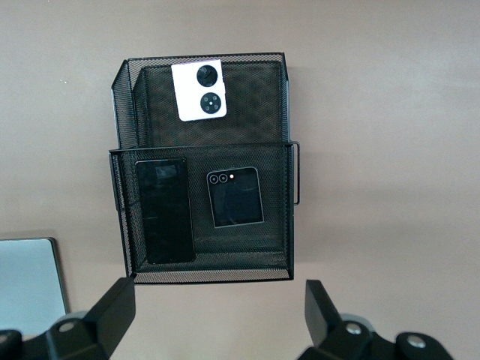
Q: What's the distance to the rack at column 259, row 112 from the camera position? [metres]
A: ~0.523 metres.
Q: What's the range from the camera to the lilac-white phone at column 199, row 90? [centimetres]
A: ~43.5 centimetres.
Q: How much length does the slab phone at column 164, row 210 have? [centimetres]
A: ~15.7 centimetres.
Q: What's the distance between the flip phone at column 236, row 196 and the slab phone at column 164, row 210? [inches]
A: ~4.2 inches.
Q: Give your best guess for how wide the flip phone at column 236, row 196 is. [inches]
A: ~2.7 inches.
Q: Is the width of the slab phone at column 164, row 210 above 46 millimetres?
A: Yes.
